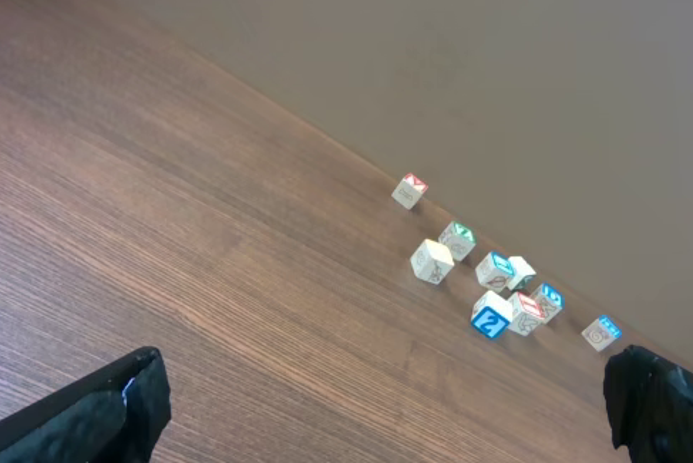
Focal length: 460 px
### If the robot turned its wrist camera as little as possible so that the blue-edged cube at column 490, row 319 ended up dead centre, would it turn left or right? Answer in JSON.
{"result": "right"}

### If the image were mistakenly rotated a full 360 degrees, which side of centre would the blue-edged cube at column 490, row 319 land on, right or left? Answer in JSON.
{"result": "right"}

